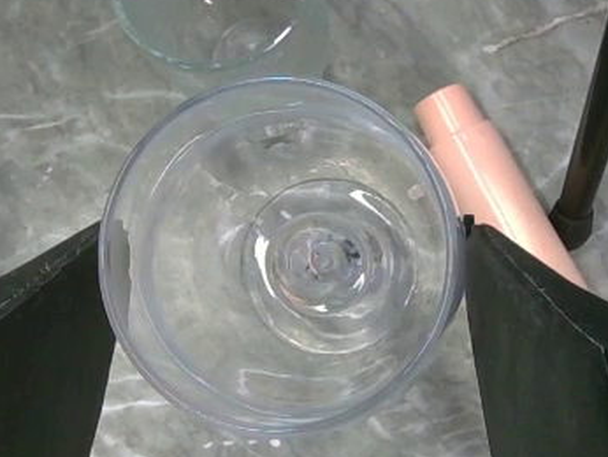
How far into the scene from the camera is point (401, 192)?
0.155 meters

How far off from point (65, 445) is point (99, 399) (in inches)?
0.68

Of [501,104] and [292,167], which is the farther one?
[501,104]

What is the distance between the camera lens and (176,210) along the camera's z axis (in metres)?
0.152

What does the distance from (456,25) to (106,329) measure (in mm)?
244

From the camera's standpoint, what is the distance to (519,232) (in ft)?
0.917

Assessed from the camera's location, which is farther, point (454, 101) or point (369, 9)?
point (369, 9)

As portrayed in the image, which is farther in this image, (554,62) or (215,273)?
(554,62)

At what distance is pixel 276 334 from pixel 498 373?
0.056 metres

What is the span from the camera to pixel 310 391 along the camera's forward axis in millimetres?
153

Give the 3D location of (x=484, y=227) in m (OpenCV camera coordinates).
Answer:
(0.035, 0.000, 0.136)

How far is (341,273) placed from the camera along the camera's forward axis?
16.1 centimetres

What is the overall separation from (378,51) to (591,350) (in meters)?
0.261

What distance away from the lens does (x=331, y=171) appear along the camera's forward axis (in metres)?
0.160

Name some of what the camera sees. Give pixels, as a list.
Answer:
- clear thin-walled wine glass (280, 264)

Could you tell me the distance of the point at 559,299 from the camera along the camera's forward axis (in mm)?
98

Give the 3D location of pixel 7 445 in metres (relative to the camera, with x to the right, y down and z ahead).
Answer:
(-0.040, 0.029, 0.097)

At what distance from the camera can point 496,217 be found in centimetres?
28.3
